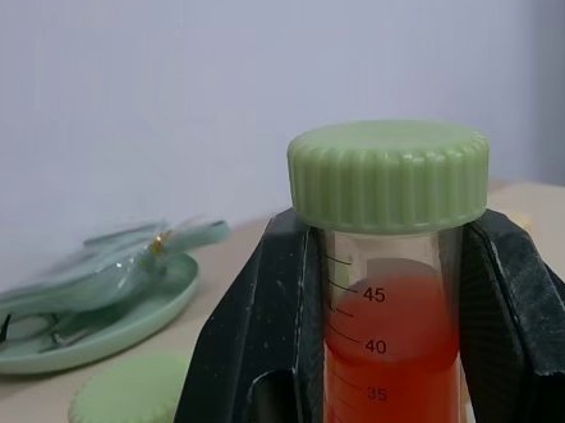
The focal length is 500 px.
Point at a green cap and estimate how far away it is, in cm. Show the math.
Position in the image: (376, 176)
Endpoints: (290, 176), (487, 176)
Apparent size = 487 - 290 = 197 px
Physical size ≈ 3.0 cm
Depth = focal length * physical size / apparent size = 500 * 3.0 / 197 = 7.6 cm
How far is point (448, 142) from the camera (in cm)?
7.3
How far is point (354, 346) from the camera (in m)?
0.083
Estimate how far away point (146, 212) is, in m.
0.568
